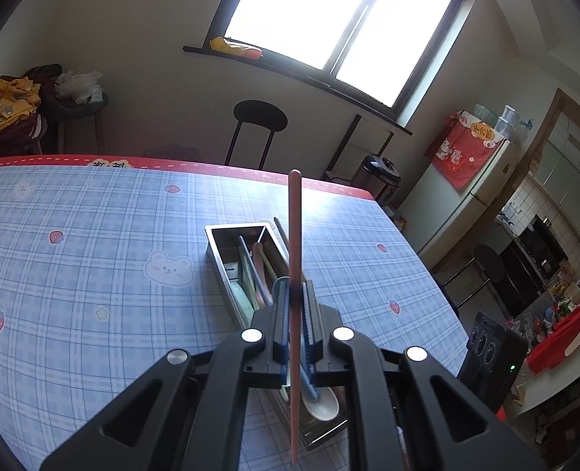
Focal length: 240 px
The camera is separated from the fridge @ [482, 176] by 1.205 m.
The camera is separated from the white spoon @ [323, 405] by 0.210 m.
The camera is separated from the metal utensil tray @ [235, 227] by 0.320 m.
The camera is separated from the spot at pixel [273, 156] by 1.326 m.
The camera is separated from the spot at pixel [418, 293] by 0.445 m.
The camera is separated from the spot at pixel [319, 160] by 1.459 m.
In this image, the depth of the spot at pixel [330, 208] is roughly 0.543 m.
